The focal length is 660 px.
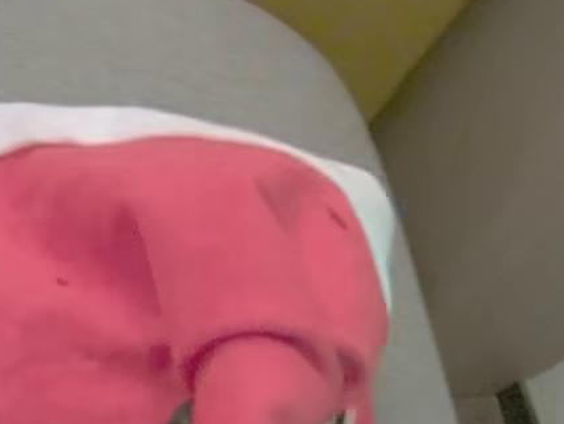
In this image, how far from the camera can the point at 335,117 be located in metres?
0.430

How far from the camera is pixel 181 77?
360 mm

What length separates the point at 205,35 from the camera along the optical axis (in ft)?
1.329

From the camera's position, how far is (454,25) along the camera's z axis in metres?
0.591

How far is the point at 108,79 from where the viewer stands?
0.326 metres

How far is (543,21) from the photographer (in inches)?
20.75

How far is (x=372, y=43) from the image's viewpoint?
534mm
